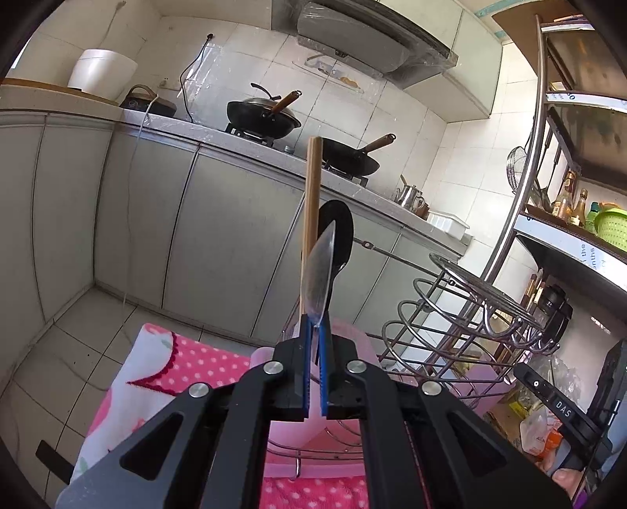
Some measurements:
point (x=291, y=62) vs point (x=444, y=435) nearer:
point (x=444, y=435)
sensor-to-point (x=484, y=250) distance:
86 centimeters
closest between point (x=197, y=281) and point (x=376, y=123):
point (x=197, y=281)
